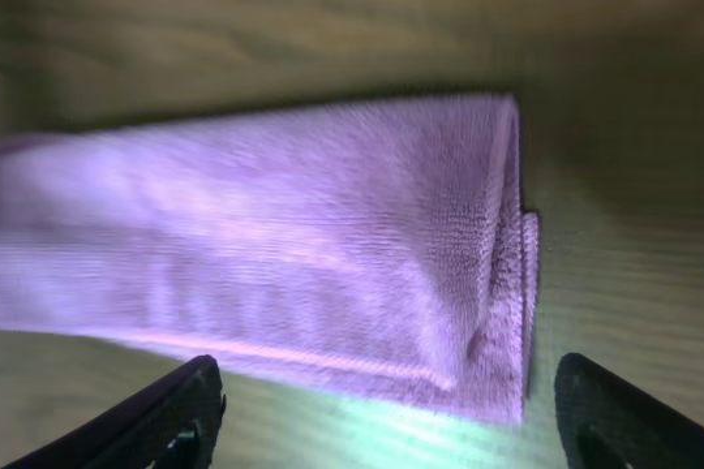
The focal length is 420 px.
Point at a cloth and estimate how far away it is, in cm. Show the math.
Position in the image: (301, 242)
Endpoints: (253, 115), (253, 375)
Apparent span = 375 - 115 = 260 px
Actual span ≈ 11.8 cm
Depth = focal length · actual span / apparent span = 420 · 11.8 / 260 = 19.1 cm
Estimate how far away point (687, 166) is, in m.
0.129
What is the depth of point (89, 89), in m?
0.218
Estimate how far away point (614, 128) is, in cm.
13.5
